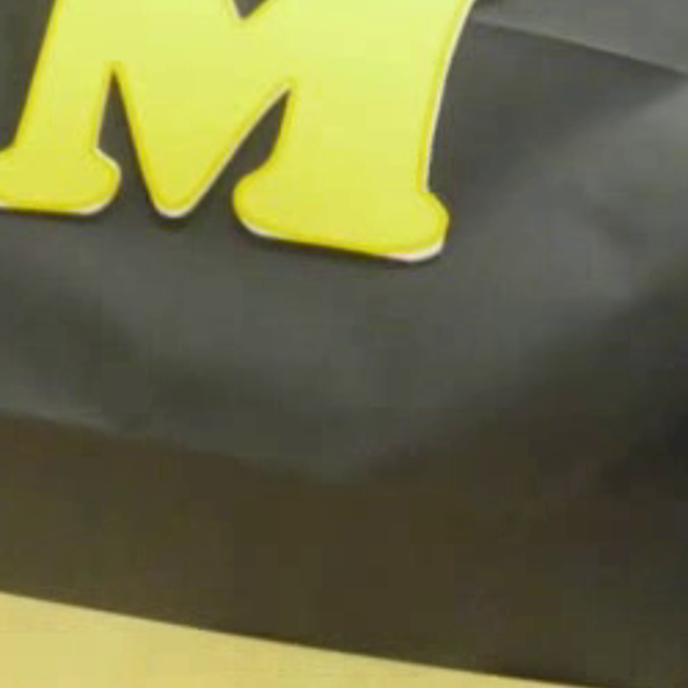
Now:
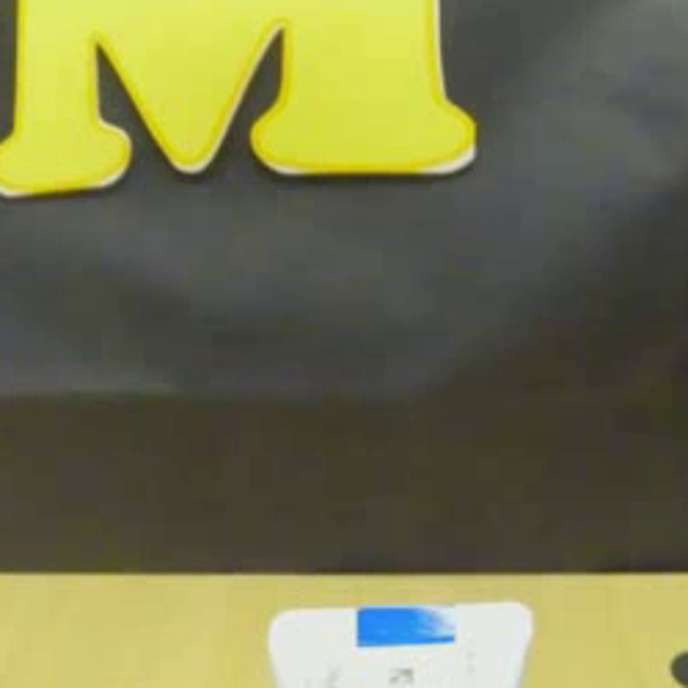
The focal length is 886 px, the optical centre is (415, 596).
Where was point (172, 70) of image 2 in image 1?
[175, 112]
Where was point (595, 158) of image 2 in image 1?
[558, 268]
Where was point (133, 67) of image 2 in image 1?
[140, 102]
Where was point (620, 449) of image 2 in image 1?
[524, 553]
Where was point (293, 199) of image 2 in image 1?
[261, 261]
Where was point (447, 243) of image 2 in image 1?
[400, 329]
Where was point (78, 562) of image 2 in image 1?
out of view
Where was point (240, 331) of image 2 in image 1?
[185, 381]
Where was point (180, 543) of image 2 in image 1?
[84, 577]
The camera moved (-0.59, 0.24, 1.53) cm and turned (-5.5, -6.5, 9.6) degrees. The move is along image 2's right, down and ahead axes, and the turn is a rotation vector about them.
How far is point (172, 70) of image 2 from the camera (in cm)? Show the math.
Match in image 1: (175, 112)
Lens distortion: too large to triangulate
Depth by eye ≈ 49.9 cm
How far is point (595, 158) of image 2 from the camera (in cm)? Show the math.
Match in image 1: (558, 268)
Lens distortion: too large to triangulate
Depth by eye ≈ 51.4 cm
